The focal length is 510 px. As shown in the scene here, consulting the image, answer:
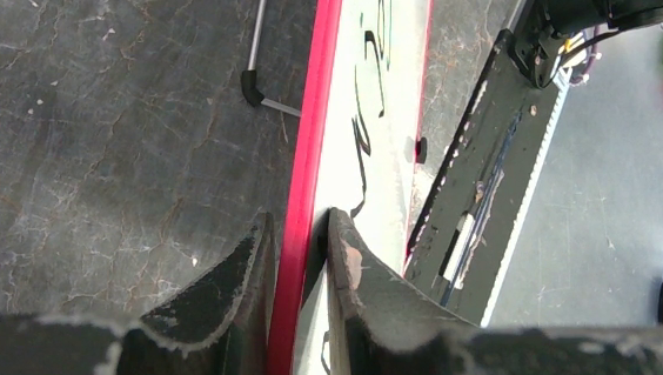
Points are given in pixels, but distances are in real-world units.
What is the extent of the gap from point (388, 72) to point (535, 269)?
410 millimetres

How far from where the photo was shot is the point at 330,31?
130 mm

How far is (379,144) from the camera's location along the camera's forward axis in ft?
0.733

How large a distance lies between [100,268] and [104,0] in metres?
0.160

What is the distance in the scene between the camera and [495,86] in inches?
21.06

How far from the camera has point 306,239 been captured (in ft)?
0.398

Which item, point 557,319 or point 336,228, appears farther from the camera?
point 557,319

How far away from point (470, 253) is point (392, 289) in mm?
427

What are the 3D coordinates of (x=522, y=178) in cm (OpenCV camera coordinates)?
(20.4, -1.1, 55.5)

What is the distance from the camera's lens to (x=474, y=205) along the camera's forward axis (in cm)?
50.5

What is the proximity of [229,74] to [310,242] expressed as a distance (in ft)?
0.812

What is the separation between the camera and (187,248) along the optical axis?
323 mm

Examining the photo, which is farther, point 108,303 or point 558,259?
point 558,259

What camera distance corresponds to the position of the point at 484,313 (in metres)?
0.505

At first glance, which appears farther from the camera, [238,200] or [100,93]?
[238,200]

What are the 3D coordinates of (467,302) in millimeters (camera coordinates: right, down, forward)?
(126, 107, 489)

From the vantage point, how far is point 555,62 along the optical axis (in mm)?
599
